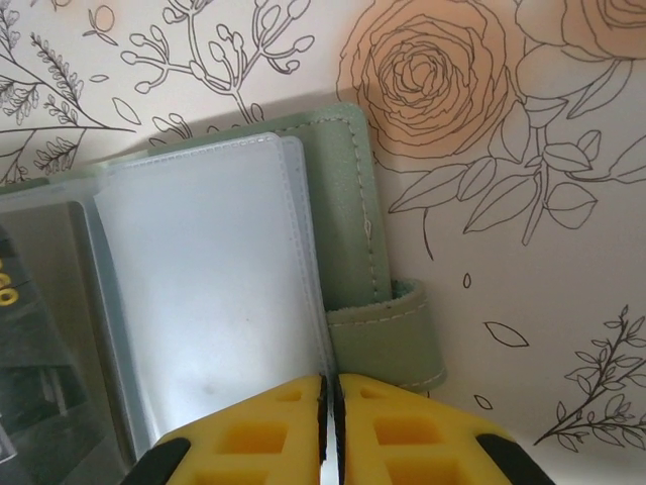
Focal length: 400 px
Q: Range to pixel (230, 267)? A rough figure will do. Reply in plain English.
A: About 10 centimeters.
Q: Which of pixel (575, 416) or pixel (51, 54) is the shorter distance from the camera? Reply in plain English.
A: It looks like pixel (575, 416) is nearer.
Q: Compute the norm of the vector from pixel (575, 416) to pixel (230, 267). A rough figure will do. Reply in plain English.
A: About 9 centimeters.
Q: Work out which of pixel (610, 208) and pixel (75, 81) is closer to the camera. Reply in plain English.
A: The closer one is pixel (610, 208).
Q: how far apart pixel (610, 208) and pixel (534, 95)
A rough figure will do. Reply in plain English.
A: They're about 3 centimeters apart.
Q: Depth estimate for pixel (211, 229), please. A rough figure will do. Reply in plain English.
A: Roughly 10 centimeters.
